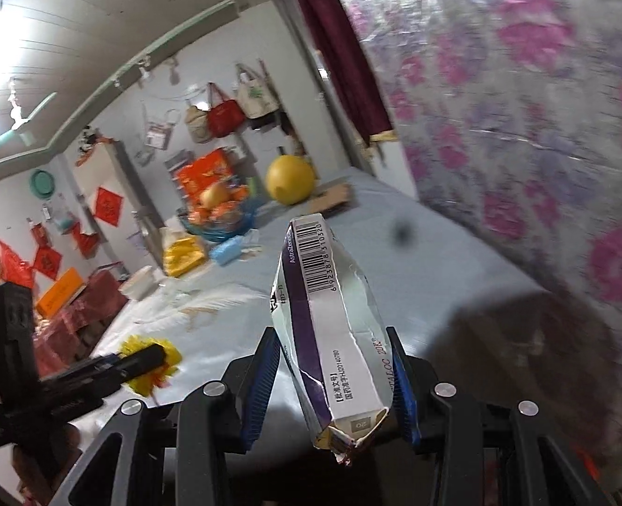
For this image, determine the depth of the crushed medicine carton at [330, 319]. Reply in plain English. -> Roughly 108 mm from the viewpoint.
Estimate how far from the lens pixel [407, 23] is. Reply in plain English. -> Maybe 393 mm.
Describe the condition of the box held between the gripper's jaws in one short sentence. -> The box is dented and worn, with a torn, scuffed lower end.
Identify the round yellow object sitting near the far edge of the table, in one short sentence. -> It looks like a large yellow fruit, such as a pomelo.
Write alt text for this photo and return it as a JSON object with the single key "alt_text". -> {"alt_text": "A black gripper holds a worn carton with a barcode in front of a covered table with fruit on it, in a room with bags hanging on the wall and a floral covering on the right."}
